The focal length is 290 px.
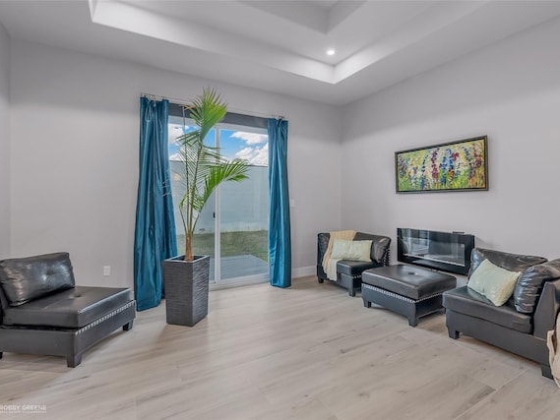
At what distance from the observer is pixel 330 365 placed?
7.66 ft

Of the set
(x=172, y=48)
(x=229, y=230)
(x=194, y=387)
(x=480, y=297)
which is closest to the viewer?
(x=194, y=387)

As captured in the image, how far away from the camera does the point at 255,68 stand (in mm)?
3812

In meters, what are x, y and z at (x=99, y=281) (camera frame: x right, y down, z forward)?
(-2.16, 0.86, 3.62)

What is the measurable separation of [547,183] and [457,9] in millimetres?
1907

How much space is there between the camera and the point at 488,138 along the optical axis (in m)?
3.24

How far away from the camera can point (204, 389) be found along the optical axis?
2.08 meters

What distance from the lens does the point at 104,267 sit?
3641 millimetres

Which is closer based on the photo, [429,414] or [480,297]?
[429,414]

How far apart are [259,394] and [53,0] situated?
3640 millimetres

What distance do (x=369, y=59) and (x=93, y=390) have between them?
4329 mm

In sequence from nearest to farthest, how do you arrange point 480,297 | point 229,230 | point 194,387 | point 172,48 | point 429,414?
point 429,414
point 194,387
point 480,297
point 172,48
point 229,230

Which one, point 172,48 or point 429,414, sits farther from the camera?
point 172,48

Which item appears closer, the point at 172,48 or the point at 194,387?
the point at 194,387

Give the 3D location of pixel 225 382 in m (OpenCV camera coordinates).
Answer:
(-0.39, 1.25, 2.15)

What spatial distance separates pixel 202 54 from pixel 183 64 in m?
0.40

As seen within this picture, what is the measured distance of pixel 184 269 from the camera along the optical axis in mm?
3107

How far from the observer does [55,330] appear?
2377 mm

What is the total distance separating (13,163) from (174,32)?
2.21 m

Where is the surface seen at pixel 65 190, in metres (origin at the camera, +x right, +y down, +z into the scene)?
(-2.43, -0.22, 3.44)

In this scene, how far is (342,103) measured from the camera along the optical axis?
5243 millimetres

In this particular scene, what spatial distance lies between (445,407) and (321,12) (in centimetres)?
399

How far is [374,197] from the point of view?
15.5 ft
